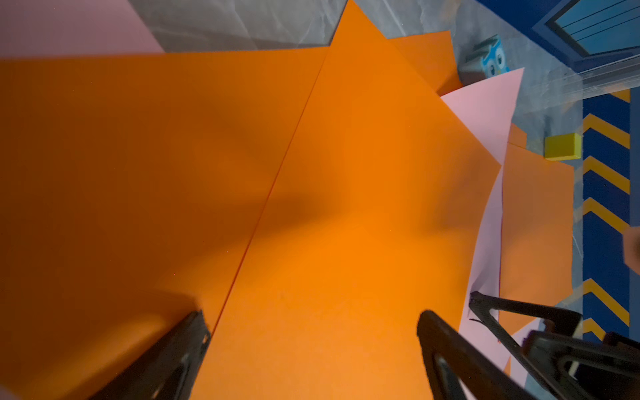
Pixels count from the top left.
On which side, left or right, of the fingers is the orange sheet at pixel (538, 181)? right
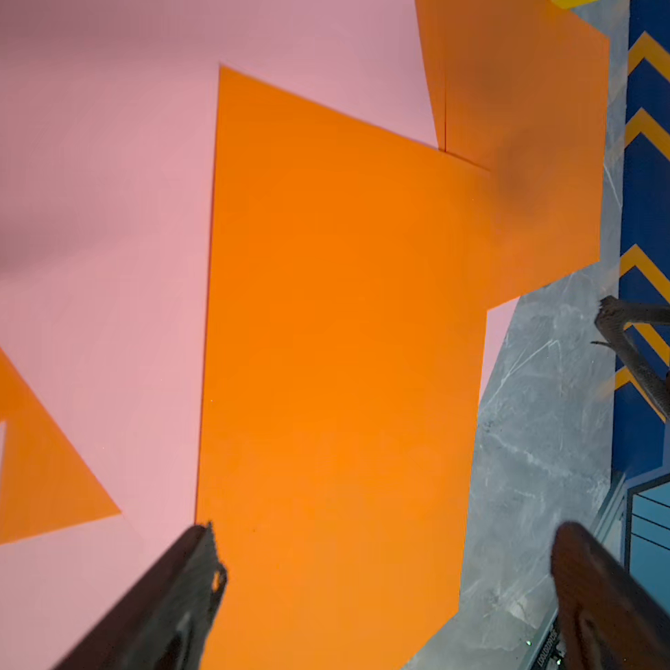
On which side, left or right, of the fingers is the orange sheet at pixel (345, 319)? left
